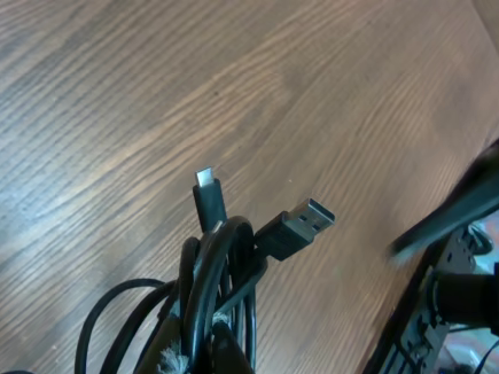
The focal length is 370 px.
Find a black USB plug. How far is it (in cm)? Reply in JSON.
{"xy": [287, 234], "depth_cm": 12.7}
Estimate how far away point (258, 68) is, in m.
0.42
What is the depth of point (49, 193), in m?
0.29
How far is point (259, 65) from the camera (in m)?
0.42
